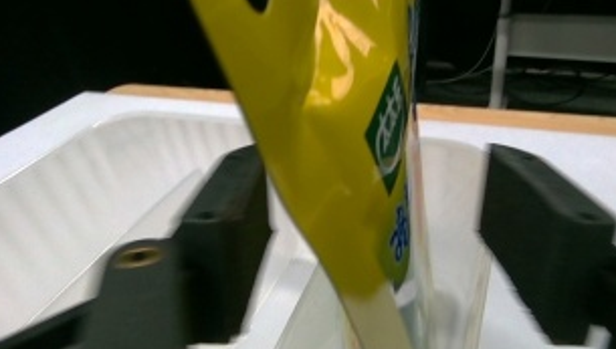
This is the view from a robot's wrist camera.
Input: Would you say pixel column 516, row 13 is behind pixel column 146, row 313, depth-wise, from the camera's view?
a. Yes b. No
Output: a
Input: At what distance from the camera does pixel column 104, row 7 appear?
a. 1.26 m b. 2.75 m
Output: a
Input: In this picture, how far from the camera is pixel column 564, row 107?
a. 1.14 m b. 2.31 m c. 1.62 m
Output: c
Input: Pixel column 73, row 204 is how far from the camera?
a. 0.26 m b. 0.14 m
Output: a
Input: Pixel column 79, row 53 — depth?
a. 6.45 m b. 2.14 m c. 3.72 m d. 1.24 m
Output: d
